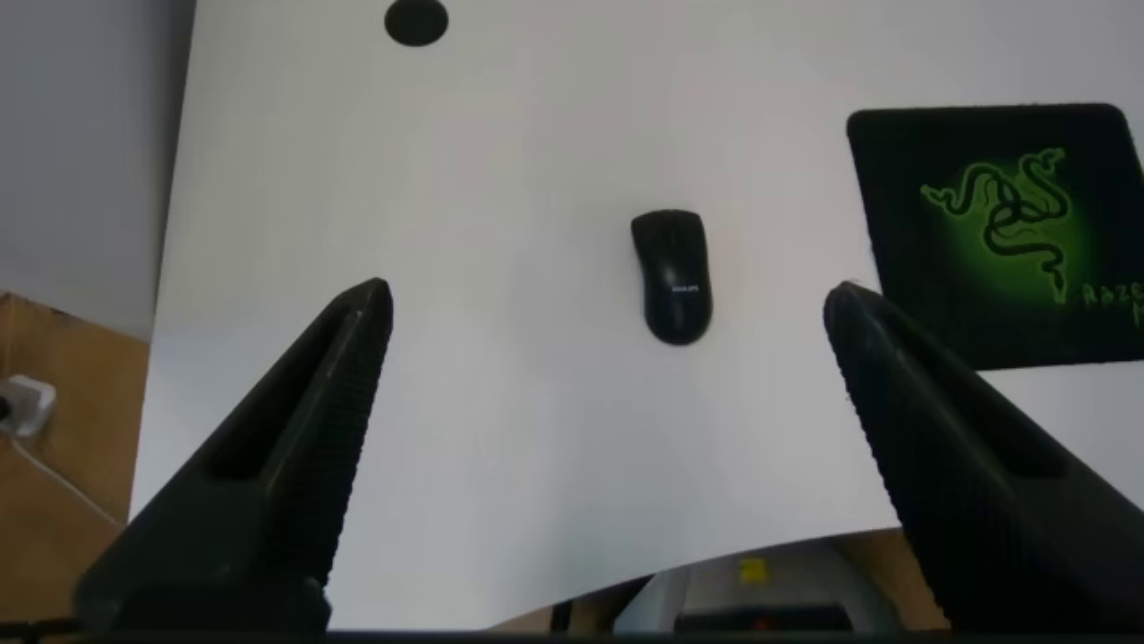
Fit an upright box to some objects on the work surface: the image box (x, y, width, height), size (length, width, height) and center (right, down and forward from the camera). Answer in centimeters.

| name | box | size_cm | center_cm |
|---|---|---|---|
| black computer mouse | [631, 209, 82, 136] | [10.5, 5.4, 3.4] | [8.0, -3.6, 46.6] |

